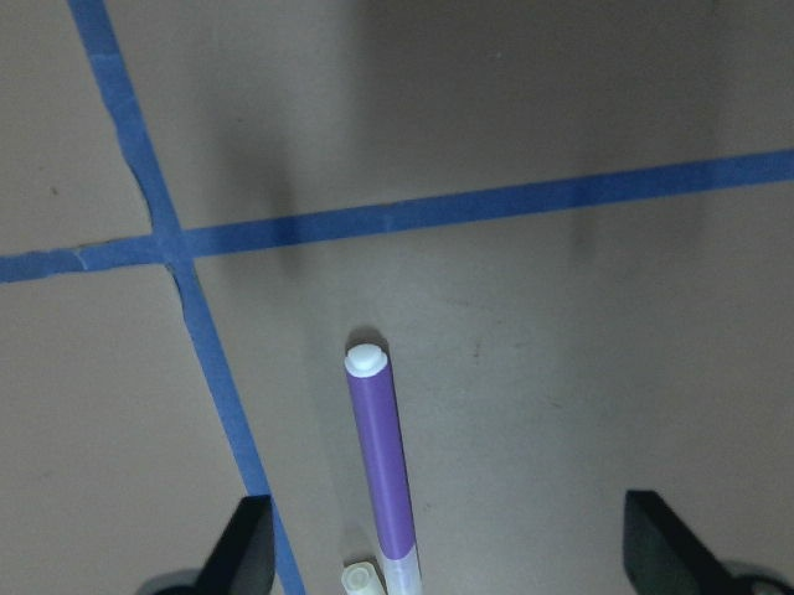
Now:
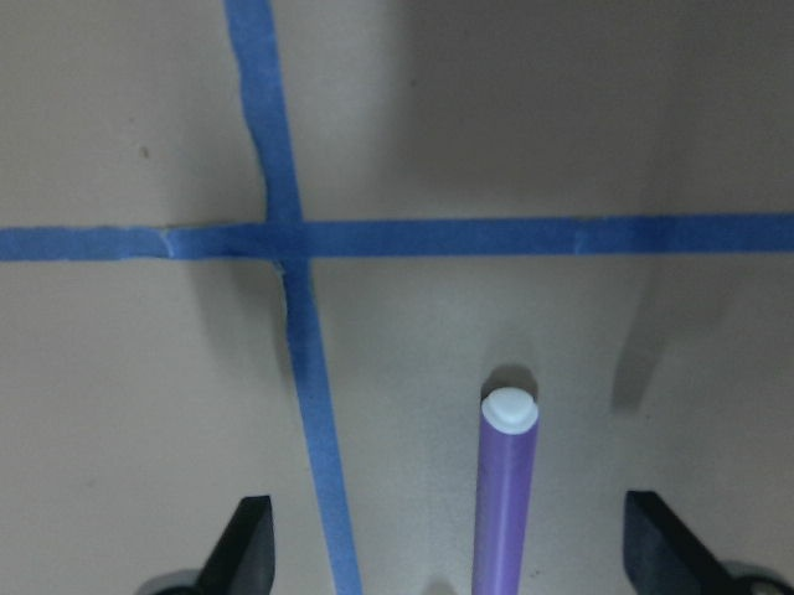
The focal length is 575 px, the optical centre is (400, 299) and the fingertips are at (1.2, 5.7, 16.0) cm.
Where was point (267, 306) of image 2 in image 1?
[165, 301]
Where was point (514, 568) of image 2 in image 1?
[400, 494]
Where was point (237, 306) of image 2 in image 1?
[142, 304]
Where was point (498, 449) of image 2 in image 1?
[358, 391]
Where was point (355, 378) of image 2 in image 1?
[246, 353]
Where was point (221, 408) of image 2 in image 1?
[144, 391]
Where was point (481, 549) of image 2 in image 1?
[371, 482]
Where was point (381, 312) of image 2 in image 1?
[255, 295]
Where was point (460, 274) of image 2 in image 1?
[307, 257]
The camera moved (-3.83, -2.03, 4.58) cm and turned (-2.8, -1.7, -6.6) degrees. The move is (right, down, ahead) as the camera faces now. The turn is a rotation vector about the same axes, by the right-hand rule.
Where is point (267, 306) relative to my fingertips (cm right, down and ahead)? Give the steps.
In image 1: (165, 301)
Lens distortion: small
Corrected for the turn = (165, 301) rotated by (2.8, 1.7, 6.6) degrees = (187, 247)
Shift in x = 187 − 267 = -80 px
Pixels from centre = 187 − 400 = -213 px
Depth = (focal length × move right − pixels from centre × move ahead) ÷ shift = (575 × (-3.83) − (-213) × 4.58) ÷ (-80) = (-2202.25 − (-975.54)) ÷ (-80) = -1226.71 ÷ (-80) = 15.3 cm
Right of the camera = (x − centre x) × depth ÷ focal length = (267 − 400) × 15.3 ÷ 575 = -3.5 cm
Down from the camera = (y − centre y) × depth ÷ focal length = (306 − 299) × 15.3 ÷ 575 = 0.2 cm
Offset = (right, down, depth) − fingertips = (-3.5, 0.2, 15.3) − (1.2, 5.7, 16.0) = (-4.7, -5.5, -0.7) cm
Between the fingers? no
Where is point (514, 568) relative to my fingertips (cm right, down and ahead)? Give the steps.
In image 1: (400, 494)
Lens distortion: small
Corrected for the turn = (400, 494) rotated by (2.8, 1.7, 6.6) degrees = (396, 463)
Shift in x = 396 − 514 = -118 px
Pixels from centre = 396 − 400 = -4 px
Depth = (focal length × move right − pixels from centre × move ahead) ÷ shift = (575 × (-3.83) − (-4) × 4.58) ÷ (-118) = (-2202.25 − (-18.32)) ÷ (-118) = -2183.93 ÷ (-118) = 18.5 cm
Right of the camera = (x − centre x) × depth ÷ focal length = (514 − 400) × 18.5 ÷ 575 = 3.7 cm
Down from the camera = (y − centre y) × depth ÷ focal length = (568 − 299) × 18.5 ÷ 575 = 8.7 cm
Offset = (right, down, depth) − fingertips = (3.7, 8.7, 18.5) − (1.2, 5.7, 16.0) = (2.5, 3.0, 2.5) cm
Between the fingers? no
